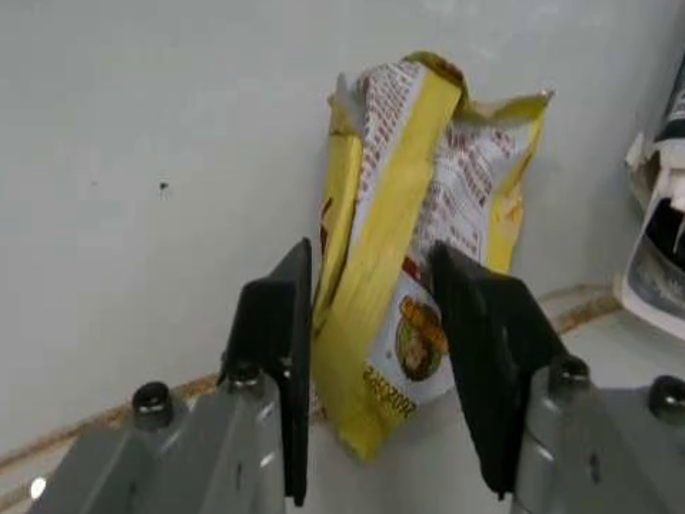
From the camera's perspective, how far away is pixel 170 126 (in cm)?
19.2

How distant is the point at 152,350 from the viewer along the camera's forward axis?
0.460 feet

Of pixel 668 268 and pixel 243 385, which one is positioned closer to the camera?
pixel 243 385

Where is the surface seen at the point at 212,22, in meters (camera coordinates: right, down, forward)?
(-0.065, -0.087, 0.230)

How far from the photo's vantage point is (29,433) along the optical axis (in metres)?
0.129

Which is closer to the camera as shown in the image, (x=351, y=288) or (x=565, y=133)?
(x=351, y=288)

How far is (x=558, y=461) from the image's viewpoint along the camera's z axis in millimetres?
83

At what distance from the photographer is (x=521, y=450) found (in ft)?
0.298

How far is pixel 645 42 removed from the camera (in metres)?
0.201

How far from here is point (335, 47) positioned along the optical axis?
212mm

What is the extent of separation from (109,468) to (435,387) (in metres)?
0.082

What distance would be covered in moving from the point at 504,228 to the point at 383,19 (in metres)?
0.109

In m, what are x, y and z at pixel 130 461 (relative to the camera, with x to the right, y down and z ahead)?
(-0.036, 0.026, 0.077)

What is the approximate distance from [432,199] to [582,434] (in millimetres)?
73

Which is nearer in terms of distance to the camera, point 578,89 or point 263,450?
point 263,450

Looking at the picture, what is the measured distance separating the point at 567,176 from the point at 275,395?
0.127m

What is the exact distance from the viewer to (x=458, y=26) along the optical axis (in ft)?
0.705
